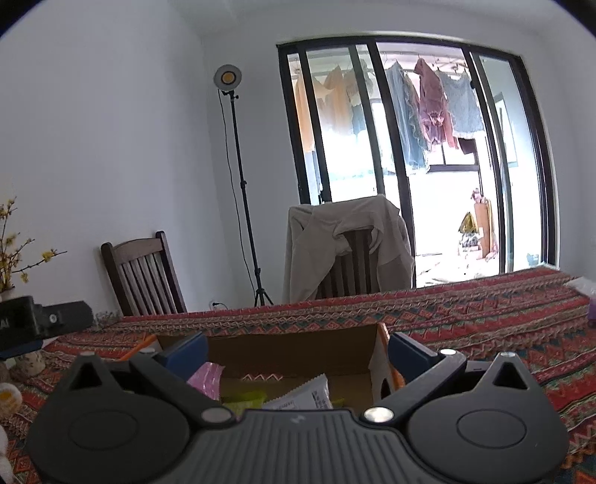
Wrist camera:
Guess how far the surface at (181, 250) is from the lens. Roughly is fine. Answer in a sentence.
I'd estimate 1.3 metres.
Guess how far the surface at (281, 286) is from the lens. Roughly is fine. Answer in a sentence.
I'd estimate 1.9 metres.
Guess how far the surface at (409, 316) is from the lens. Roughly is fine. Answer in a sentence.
I'd estimate 0.5 metres.
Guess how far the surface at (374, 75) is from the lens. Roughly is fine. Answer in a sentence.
I'd estimate 1.7 metres.
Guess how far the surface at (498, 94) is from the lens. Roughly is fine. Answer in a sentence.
I'd estimate 1.7 metres.
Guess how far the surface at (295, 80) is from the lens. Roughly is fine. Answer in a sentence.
I'd estimate 1.8 metres.
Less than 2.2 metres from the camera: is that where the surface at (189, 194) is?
yes
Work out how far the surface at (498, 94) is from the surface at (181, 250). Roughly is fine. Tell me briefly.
Approximately 3.0 metres.
